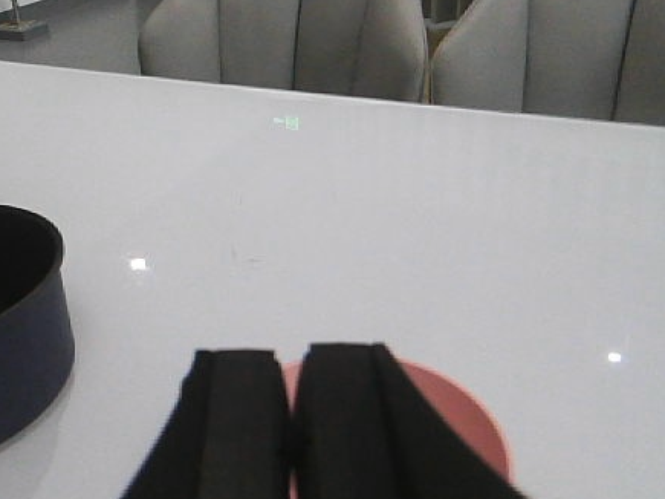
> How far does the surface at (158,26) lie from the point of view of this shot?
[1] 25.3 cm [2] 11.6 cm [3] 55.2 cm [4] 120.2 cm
4
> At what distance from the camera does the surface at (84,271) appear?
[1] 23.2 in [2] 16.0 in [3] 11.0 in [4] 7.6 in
1
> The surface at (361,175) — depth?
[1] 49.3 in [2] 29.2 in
2
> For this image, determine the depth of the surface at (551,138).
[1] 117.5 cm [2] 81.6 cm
2
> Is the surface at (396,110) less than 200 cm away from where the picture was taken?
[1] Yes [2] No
1
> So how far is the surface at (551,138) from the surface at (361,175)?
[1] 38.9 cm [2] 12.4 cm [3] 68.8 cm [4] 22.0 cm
4
